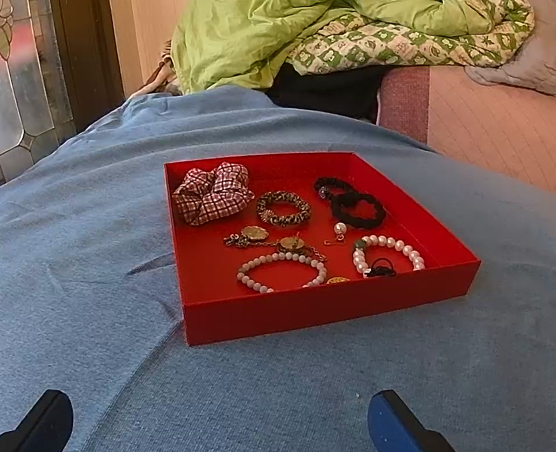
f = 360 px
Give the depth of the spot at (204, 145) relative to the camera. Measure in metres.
0.490 meters
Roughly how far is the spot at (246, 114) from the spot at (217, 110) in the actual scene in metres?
0.111 meters
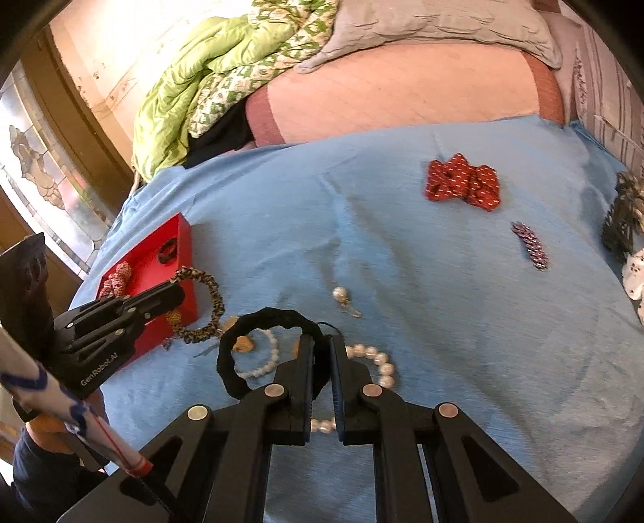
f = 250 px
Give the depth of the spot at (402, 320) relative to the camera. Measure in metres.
0.182 meters
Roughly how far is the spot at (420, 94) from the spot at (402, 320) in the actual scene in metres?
0.469 meters
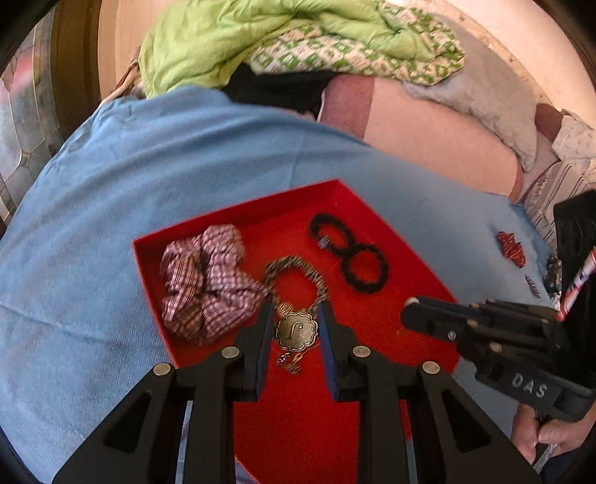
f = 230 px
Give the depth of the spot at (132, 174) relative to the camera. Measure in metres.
0.226 meters
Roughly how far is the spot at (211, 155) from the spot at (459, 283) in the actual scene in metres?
0.388 meters
